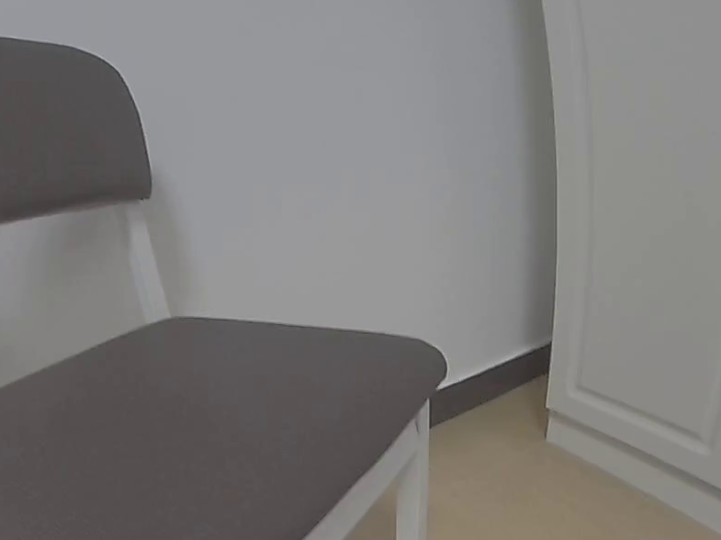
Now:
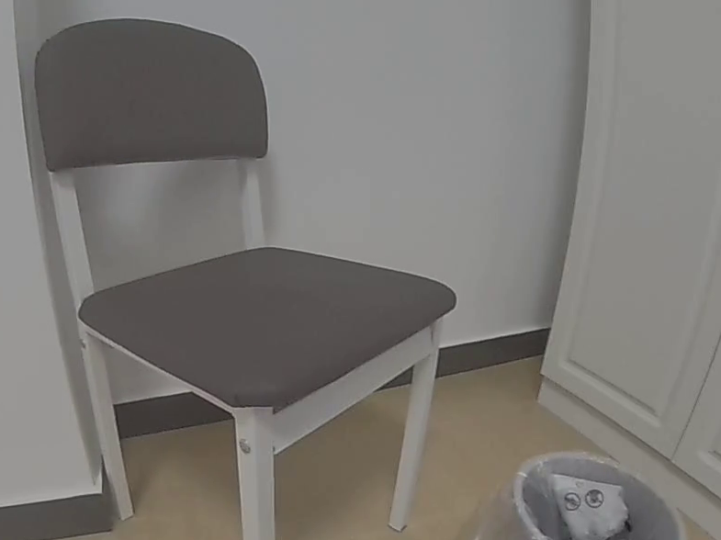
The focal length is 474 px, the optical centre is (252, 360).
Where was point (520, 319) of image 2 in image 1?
[506, 342]
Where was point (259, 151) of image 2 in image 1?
[141, 190]
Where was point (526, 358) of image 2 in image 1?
[521, 387]
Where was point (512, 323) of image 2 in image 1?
[499, 350]
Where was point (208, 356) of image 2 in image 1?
out of view
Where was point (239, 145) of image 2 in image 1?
[107, 186]
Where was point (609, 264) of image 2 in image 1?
[613, 265]
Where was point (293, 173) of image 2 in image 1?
[198, 212]
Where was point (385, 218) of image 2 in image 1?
[329, 253]
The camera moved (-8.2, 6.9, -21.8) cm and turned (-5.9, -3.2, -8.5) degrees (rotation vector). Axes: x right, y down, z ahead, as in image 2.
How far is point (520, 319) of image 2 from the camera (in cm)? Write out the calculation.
Match in image 1: (506, 342)
Lens distortion: too large to triangulate
Depth by eye ≈ 125.8 cm
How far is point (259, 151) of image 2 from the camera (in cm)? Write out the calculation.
Match in image 1: (141, 190)
Lens distortion: too large to triangulate
Depth by eye ≈ 76.2 cm
